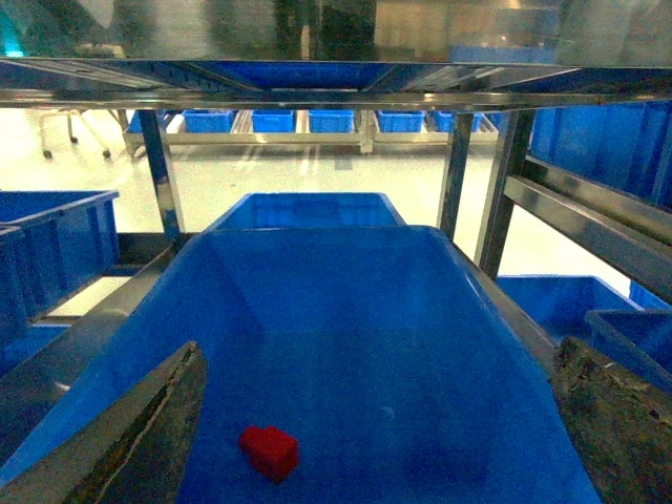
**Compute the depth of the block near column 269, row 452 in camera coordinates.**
about 40.4 centimeters

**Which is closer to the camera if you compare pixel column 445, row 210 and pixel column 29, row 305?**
pixel column 29, row 305

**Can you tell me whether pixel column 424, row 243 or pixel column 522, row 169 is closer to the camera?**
pixel column 424, row 243

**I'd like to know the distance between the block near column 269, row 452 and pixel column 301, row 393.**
about 12.3 centimeters

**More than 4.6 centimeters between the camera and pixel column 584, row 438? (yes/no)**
yes

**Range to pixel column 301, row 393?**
about 52.4 centimeters

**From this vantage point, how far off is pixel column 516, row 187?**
about 88.9 centimeters

